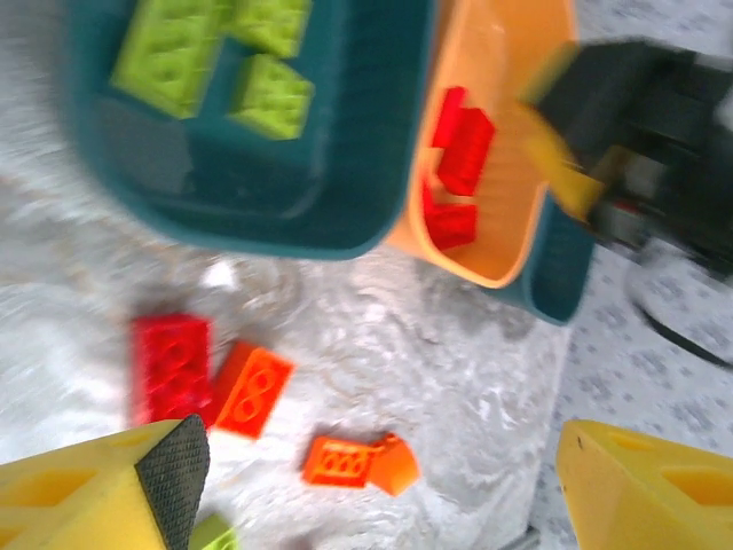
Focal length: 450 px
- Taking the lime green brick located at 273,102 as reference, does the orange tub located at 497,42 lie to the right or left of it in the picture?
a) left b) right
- b) right
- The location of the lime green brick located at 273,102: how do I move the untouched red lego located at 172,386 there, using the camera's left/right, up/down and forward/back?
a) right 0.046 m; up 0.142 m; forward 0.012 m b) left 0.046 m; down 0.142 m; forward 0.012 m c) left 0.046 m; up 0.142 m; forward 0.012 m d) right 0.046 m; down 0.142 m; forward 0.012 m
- a) right 0.046 m; up 0.142 m; forward 0.012 m
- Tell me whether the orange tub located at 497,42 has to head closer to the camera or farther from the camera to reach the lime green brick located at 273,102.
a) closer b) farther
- a) closer
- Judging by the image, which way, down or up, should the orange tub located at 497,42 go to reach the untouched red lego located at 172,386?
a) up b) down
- b) down
